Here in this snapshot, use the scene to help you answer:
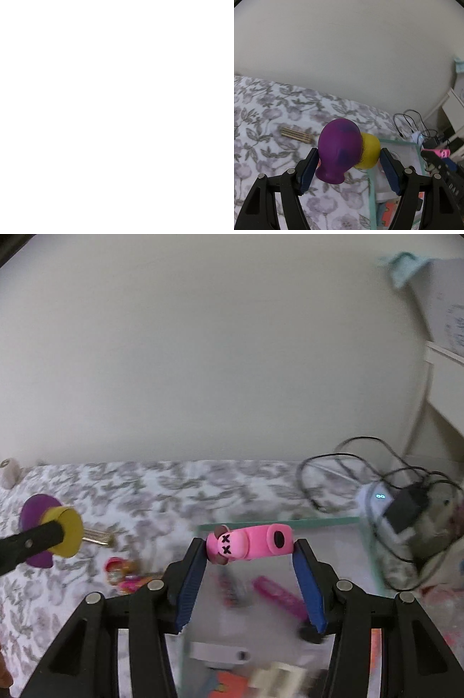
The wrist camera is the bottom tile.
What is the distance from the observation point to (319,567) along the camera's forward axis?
8.4 cm

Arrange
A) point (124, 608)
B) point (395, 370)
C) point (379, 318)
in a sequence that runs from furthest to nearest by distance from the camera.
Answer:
point (395, 370)
point (379, 318)
point (124, 608)

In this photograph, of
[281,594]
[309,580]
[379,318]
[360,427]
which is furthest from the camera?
[360,427]

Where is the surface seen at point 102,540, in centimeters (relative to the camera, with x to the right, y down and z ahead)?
(-21.1, 11.5, 29.4)

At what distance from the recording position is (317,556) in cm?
25.8

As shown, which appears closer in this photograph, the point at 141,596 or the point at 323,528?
the point at 141,596

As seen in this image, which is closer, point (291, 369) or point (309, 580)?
point (309, 580)

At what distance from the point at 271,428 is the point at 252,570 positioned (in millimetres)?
271

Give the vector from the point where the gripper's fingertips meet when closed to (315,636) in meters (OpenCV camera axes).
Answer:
(0.074, 0.127, 0.038)

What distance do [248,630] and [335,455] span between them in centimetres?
35.9

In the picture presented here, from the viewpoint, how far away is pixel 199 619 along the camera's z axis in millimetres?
212

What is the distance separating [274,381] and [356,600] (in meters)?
0.369

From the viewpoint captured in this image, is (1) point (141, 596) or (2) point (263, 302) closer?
(1) point (141, 596)

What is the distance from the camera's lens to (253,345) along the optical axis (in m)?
0.332

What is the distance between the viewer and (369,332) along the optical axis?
0.901 ft

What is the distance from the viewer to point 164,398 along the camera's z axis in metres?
0.407

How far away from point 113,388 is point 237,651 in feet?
1.617

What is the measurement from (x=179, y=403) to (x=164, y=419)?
1.97 inches

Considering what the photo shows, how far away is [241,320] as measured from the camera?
1.009ft

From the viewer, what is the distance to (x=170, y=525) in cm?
32.5

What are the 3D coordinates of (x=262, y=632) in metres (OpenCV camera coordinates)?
(0.031, 0.186, 0.192)

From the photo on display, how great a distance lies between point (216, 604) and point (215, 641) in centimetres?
4.6

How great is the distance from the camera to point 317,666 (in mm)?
149

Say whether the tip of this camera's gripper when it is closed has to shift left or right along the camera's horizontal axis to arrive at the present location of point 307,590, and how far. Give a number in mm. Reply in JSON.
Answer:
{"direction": "right", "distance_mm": 23}

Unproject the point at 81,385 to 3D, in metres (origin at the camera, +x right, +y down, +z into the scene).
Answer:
(-0.349, -0.194, 0.398)

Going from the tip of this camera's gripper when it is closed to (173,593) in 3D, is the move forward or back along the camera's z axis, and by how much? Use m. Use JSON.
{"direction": "back", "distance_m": 0.054}

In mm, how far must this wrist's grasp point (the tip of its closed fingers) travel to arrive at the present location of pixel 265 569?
158
